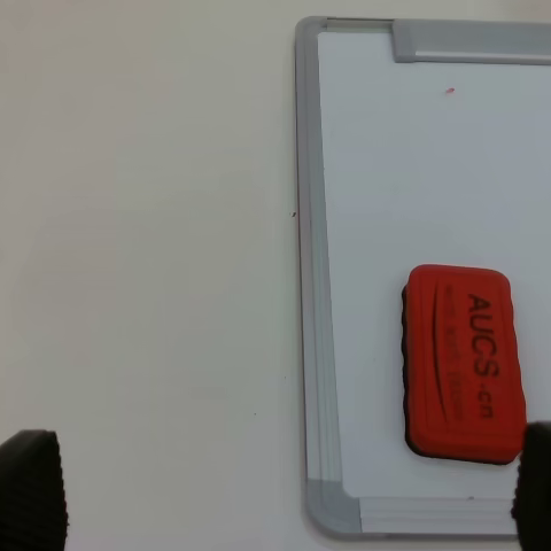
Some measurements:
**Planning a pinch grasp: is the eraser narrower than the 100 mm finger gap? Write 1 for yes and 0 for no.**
1

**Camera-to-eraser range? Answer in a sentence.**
Its depth is about 373 mm.

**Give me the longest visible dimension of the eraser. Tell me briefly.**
Maybe 110 mm.

